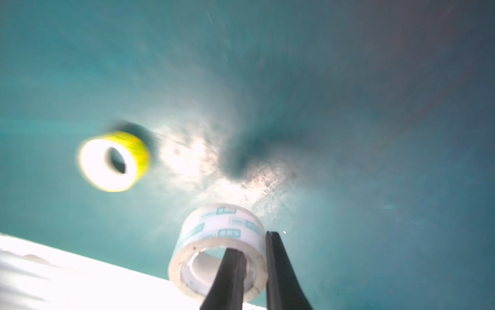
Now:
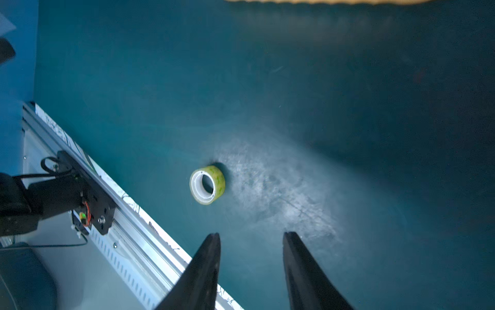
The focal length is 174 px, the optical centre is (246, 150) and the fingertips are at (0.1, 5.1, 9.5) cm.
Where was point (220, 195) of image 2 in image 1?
[144, 172]
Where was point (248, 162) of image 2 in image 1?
[177, 112]
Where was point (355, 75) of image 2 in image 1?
out of view
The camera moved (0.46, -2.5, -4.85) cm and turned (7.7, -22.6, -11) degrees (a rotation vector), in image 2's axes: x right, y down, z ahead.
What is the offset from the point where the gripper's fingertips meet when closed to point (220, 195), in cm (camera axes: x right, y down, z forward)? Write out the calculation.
Match in image 1: (144, 172)
Lens distortion: small, but non-square pixels can throw off triangulation
Depth by eye ≈ 20.8 cm
Right of the camera ≈ -3.1 cm
Down from the camera ≈ 5.1 cm
From the fingertips = (right, down, depth) - fingertips = (-3.1, 5.1, 20.8) - (0.1, 5.1, 9.5) = (-3.2, 0.0, 11.3) cm
Is that point where the fingertips would close? no
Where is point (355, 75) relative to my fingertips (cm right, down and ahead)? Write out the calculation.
Match in image 1: out of view, so can't triangulate
Depth by eye ≈ 14.8 cm
Right of the camera ≈ 9.4 cm
Down from the camera ≈ -6.0 cm
From the fingertips = (right, down, depth) - fingertips = (9.4, -6.0, 14.8) - (0.1, 5.1, 9.5) = (9.3, -11.1, 5.3) cm
Is that point where the fingertips would close? no
